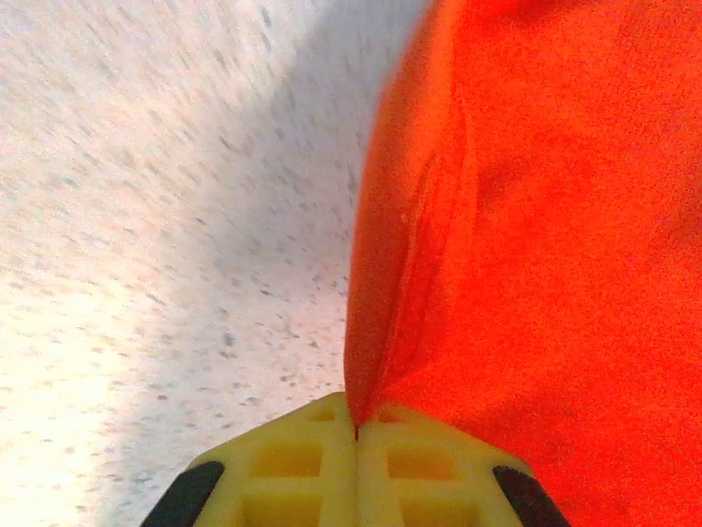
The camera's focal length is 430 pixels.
Measure the spot at (667, 78) to the t-shirt at pixel (527, 220), straight line. Use centimetres. Leave out the unit.
7.6

What's the spatial distance between the spot at (507, 112) and the spot at (638, 413) (centimetres)? Leave out the unit.
12.8

Is the separation between the t-shirt at pixel (527, 220) and the camera under 11 centimeters? Yes or no?
no

So how far away from us is the spot at (667, 78) in this picture (centimetres)? Leave out the unit.
16.4

Is the spot at (507, 112) more than 7 centimeters from where the picture was taken? Yes or no?
yes

Give me the depth of the spot at (678, 40). Use centimetres. Leave out the unit.
16.2

I want the one farther from the camera, the spot at (638, 413) or the spot at (224, 100).
spot at (224, 100)

